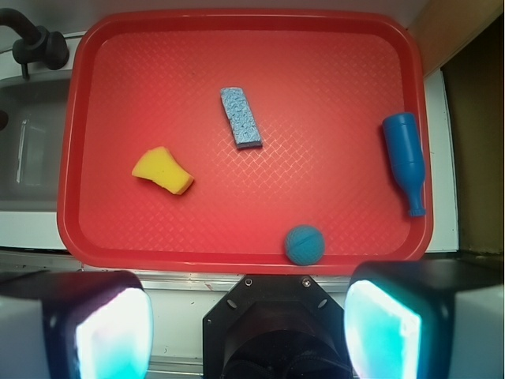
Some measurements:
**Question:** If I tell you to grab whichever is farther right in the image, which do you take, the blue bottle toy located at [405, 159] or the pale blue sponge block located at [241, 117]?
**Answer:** The blue bottle toy

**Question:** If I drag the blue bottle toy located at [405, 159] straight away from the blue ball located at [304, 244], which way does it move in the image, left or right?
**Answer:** Right

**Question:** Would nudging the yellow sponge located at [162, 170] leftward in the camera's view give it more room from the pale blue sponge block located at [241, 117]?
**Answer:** Yes

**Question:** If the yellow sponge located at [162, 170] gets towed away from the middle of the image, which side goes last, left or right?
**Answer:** Right

